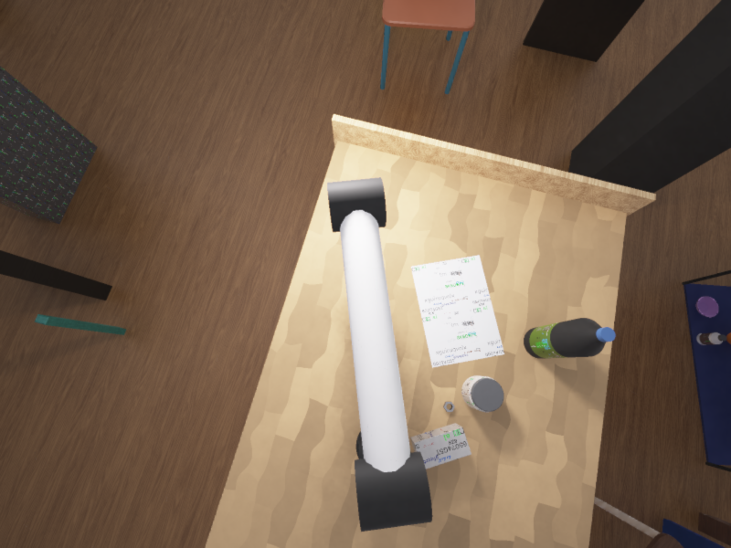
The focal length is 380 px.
Depth-wise, the bottle at (567, 339) or the point at (529, 301): which comes first?
Answer:
The bottle at (567, 339) is in front.
Which one is closer up, the jar at (482, 394) or the point at (462, 310)?
Answer:
The jar at (482, 394) is closest.
distance camera the box at (441, 445)
I need it in inches.
Answer:
I'd say 37.2 inches.
Work out which of the point at (621, 15) and the point at (513, 317) is closer to the camera.
Answer:
Looks like the point at (513, 317).
depth of the point at (419, 445)
I need it in inches.
Answer:
Depth: 37.2 inches.
Find the distance between the jar at (482, 394) and the point at (419, 445). I need it in inches.
Answer:
Somewhere around 8.0 inches.
